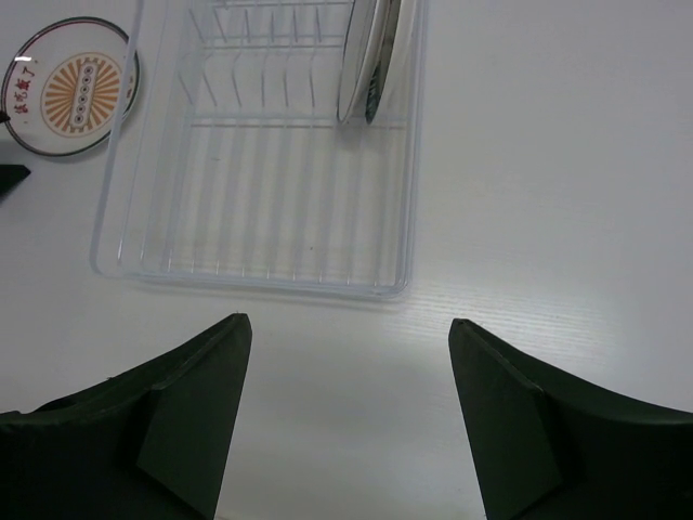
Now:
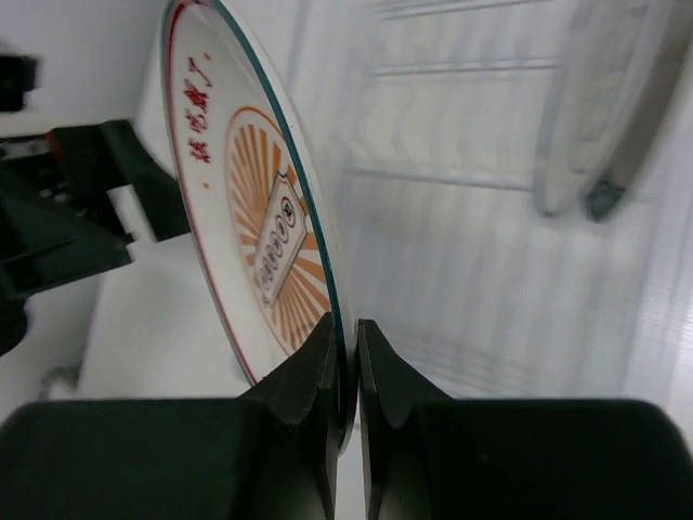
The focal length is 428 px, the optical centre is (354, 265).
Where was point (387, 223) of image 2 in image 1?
[225, 160]
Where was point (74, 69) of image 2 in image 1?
out of view
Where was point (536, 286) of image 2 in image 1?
[344, 191]
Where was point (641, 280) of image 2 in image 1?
[408, 177]
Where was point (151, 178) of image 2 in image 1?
moved
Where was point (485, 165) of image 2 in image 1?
[300, 111]
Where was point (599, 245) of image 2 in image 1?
[381, 158]
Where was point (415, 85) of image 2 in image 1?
[242, 55]
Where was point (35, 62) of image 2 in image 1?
moved
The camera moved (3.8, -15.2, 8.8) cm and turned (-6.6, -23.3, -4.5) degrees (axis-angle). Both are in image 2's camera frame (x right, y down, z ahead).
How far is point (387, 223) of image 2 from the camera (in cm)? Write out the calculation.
Same point in image 1: (225, 160)
Lens distortion: small
Without the rotation = (225, 160) rotated by (6.6, 23.3, 4.5) degrees = (412, 107)
Shift in y = 107 - 223 = -116 px
Pixels from centre = 107 - 265 = -158 px
Depth = (focal length · move down - pixels from centre · move ahead) / shift = (428 · (-15.2) - (-158) · 8.8) / (-116) = (-6505.6 - (-1390.4)) / (-116) = -5115.2 / (-116) = 44.1 cm
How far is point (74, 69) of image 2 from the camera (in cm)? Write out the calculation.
Same point in image 1: out of view, so can't triangulate
Estimated depth ≈ 67.7 cm
